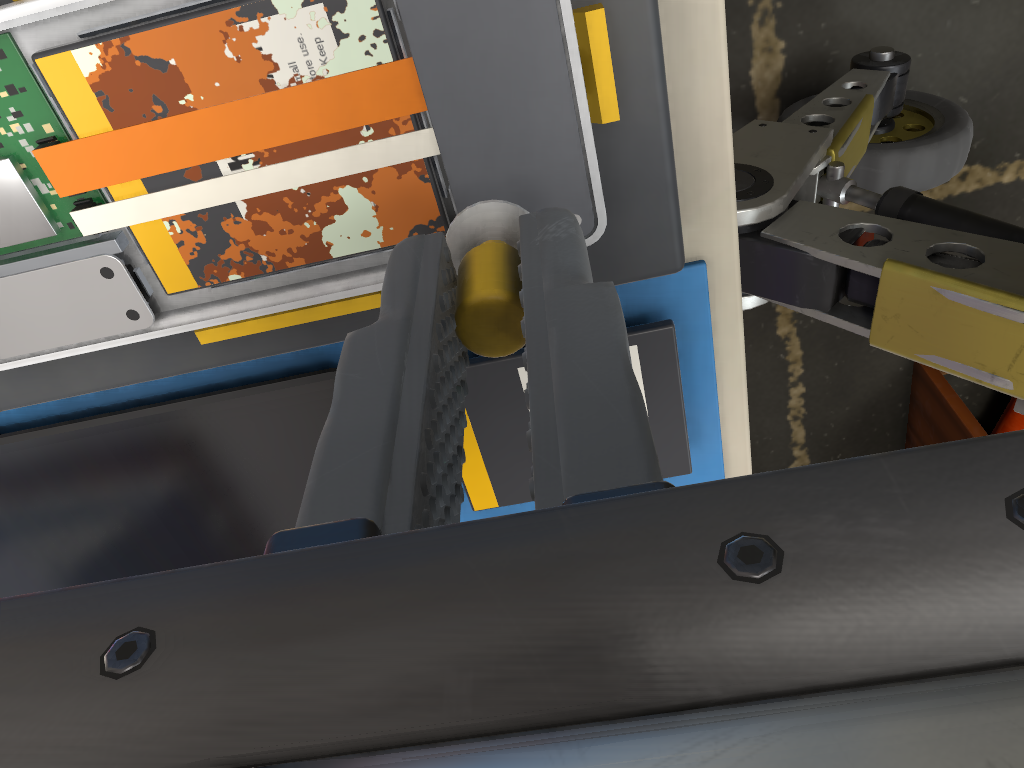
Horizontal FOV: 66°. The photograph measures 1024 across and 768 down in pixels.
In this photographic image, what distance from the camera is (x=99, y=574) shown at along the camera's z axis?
277 millimetres

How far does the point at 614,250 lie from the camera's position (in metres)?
0.195

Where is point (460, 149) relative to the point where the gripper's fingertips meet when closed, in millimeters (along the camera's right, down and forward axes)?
(-7, -28, 20)

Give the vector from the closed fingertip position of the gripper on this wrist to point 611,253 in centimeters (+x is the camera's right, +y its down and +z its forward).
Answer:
(2.8, -1.0, 4.4)

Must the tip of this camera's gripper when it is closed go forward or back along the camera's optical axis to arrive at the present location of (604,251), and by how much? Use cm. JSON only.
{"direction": "forward", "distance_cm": 4.4}

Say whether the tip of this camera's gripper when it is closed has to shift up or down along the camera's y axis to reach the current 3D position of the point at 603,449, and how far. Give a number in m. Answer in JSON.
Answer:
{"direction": "down", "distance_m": 0.029}

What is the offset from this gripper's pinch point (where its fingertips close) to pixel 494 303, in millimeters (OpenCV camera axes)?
(1, 8, -17)

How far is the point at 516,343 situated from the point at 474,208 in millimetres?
32

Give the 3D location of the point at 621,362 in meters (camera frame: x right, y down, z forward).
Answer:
(0.014, -0.003, 0.103)

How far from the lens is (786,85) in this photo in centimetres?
98.1

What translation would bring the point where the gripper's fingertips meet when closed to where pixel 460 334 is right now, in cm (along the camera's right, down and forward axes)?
(-0.5, 1.3, -1.3)

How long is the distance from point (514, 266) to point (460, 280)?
0.010 meters

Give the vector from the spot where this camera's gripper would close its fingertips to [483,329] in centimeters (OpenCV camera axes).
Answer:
(-0.1, 1.3, -1.4)

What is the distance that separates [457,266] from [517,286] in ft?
0.090

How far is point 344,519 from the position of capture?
0.090m

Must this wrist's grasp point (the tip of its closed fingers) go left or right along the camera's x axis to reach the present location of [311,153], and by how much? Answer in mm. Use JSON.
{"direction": "left", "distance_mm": 40}

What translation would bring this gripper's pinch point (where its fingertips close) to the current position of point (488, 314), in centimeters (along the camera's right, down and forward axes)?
(0.0, 1.0, -1.6)

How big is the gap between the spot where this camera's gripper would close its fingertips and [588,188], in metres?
0.040

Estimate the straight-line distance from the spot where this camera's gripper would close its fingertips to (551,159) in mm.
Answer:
37

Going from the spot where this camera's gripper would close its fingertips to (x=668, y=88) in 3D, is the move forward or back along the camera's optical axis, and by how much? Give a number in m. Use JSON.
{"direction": "forward", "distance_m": 0.042}
